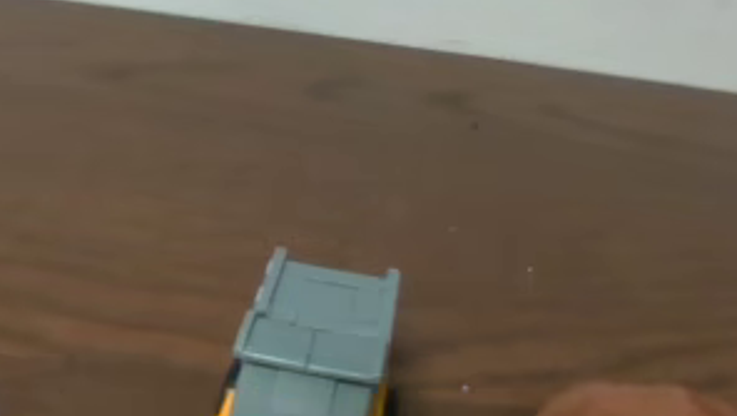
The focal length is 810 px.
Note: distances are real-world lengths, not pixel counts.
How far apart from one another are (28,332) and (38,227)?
0.069 meters

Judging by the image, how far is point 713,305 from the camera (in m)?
0.411

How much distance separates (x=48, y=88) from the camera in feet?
1.604

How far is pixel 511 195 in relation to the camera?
0.469 meters

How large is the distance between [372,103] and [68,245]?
228 mm

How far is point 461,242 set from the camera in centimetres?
42.3

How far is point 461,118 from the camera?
53.5 cm

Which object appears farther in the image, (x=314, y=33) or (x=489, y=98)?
(x=314, y=33)

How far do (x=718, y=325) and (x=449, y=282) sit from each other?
0.135 m

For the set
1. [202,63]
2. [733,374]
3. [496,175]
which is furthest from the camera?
[202,63]

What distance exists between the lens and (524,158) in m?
0.503

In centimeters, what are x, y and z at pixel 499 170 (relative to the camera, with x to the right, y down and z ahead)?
(7.9, -2.3, 48.8)

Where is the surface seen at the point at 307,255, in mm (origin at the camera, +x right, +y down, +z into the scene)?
(-29, 22, 396)

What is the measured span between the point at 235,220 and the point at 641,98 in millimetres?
346

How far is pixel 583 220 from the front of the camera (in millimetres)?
458

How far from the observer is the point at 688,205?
0.488 m

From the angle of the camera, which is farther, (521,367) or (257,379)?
(521,367)

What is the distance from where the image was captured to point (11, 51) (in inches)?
20.48

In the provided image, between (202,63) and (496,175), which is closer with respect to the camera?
(496,175)

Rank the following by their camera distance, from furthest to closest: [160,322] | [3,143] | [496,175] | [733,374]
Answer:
1. [496,175]
2. [3,143]
3. [733,374]
4. [160,322]

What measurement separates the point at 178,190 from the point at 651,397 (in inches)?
10.43

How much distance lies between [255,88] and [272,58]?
4.8 centimetres

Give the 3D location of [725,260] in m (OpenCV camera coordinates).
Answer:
(0.197, 0.028, 0.446)
